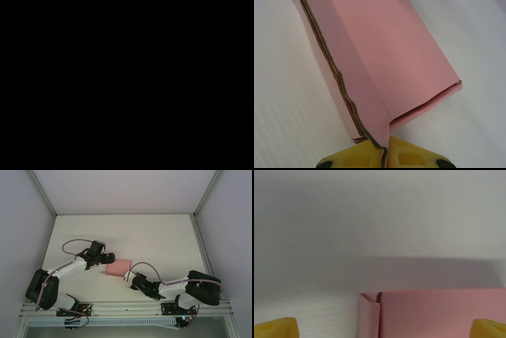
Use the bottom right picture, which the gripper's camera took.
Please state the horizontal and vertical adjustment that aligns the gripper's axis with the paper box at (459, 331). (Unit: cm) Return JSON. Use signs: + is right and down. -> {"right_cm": 4.9, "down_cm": 3.1}
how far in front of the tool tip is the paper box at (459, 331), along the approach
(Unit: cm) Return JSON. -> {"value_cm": 2.7}
